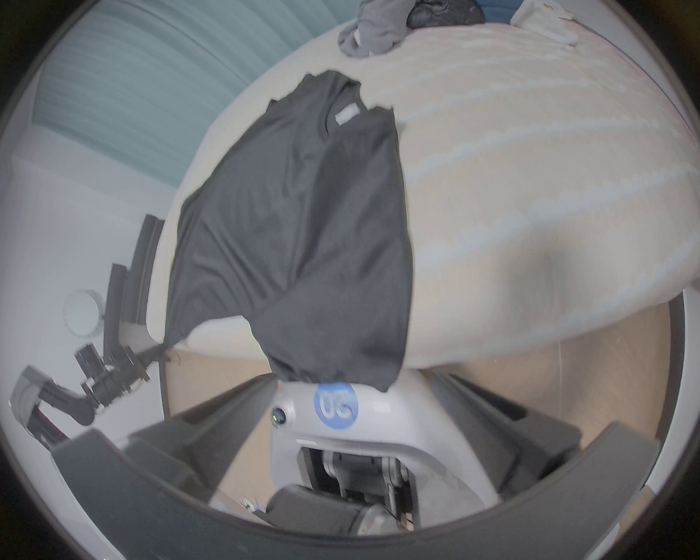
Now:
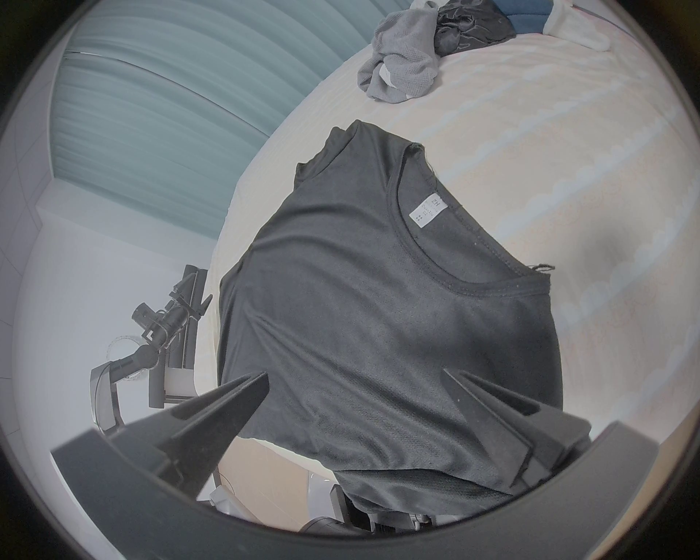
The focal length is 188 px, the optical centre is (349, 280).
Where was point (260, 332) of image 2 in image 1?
[211, 230]
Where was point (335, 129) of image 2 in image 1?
[308, 75]
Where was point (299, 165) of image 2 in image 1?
[271, 101]
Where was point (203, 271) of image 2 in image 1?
[161, 221]
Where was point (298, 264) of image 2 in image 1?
[252, 167]
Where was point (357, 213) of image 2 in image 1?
[304, 125]
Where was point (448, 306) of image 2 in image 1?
[348, 163]
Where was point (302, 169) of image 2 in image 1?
[272, 103]
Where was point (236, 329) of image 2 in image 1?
[190, 240]
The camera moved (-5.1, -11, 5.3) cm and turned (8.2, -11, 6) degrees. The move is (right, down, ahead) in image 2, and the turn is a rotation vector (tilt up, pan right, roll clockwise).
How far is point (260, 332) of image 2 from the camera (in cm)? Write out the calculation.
Match in image 1: (211, 230)
Lens distortion: too large to triangulate
Estimated depth ≈ 29.5 cm
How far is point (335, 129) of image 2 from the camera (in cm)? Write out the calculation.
Match in image 1: (308, 75)
Lens distortion: too large to triangulate
Estimated depth ≈ 30.7 cm
